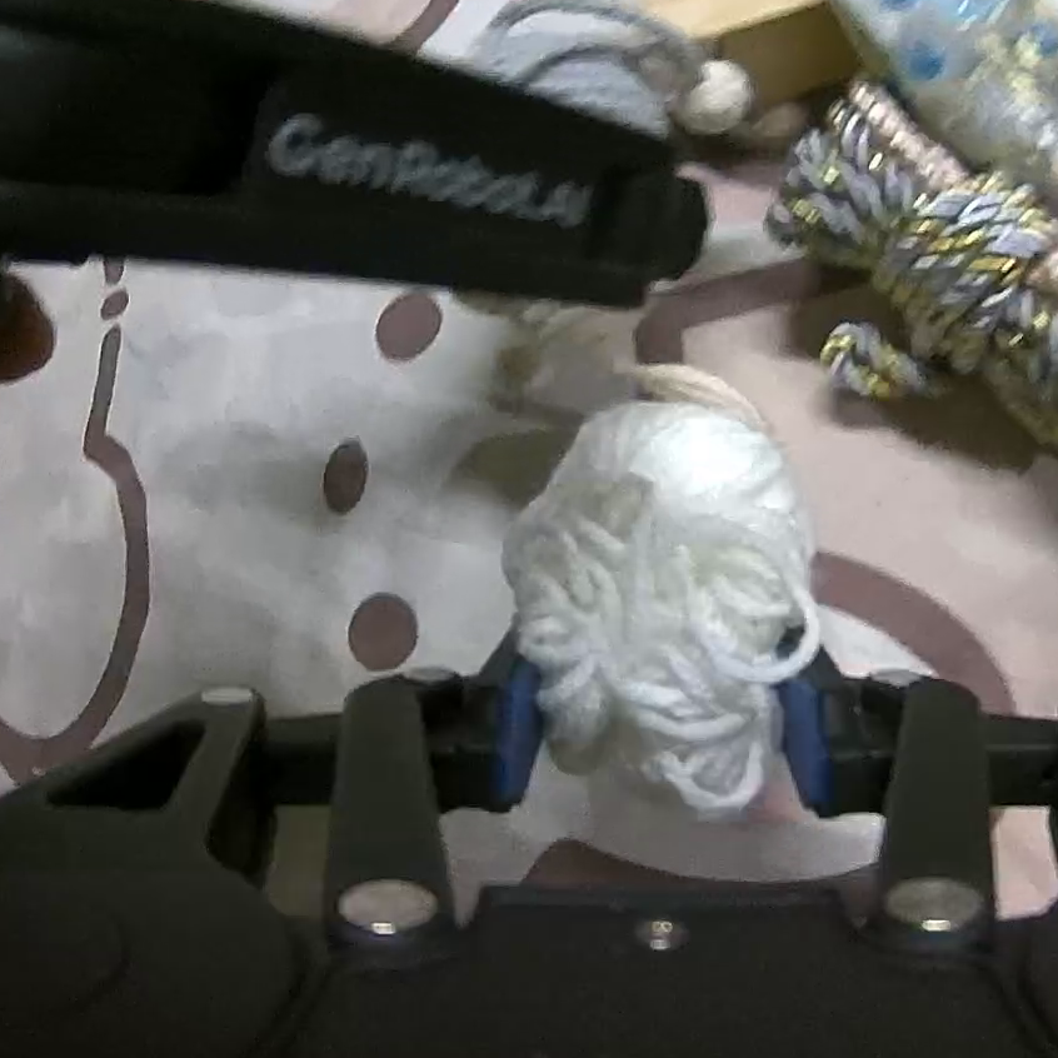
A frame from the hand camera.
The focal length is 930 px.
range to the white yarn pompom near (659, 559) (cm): 12.3
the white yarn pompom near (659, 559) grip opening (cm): 4.7
